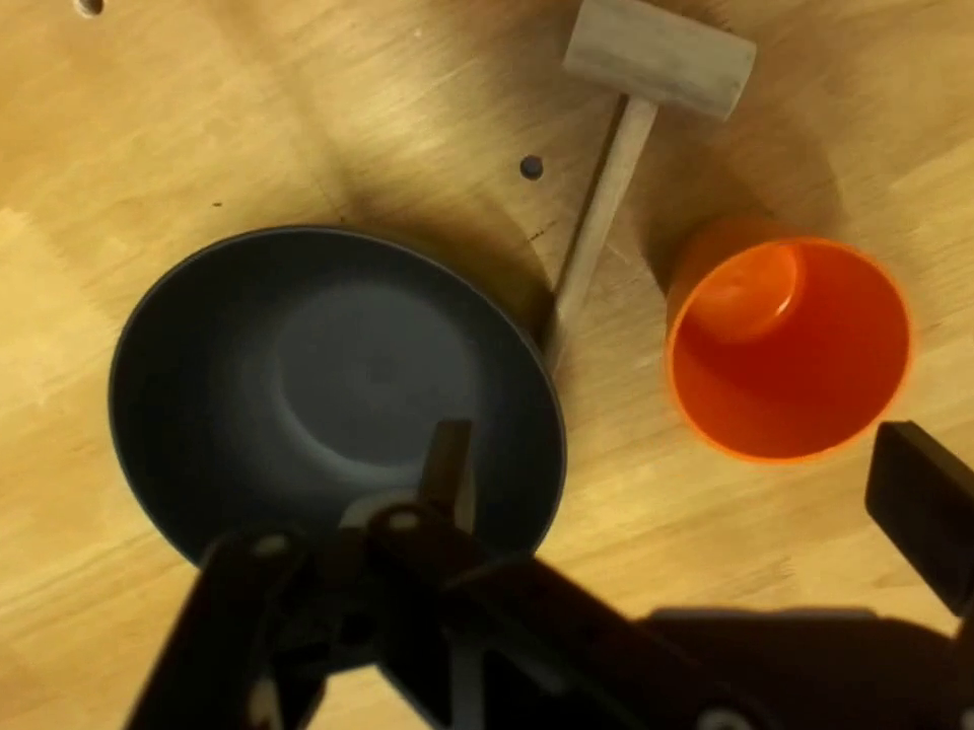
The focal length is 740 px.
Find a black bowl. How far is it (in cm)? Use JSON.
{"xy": [312, 343], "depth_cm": 33.3}
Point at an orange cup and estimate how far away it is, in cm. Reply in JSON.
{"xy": [790, 327], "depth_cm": 30.0}
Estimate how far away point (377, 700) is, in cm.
43.3
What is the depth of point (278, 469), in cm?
34.8
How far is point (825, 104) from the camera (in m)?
0.282
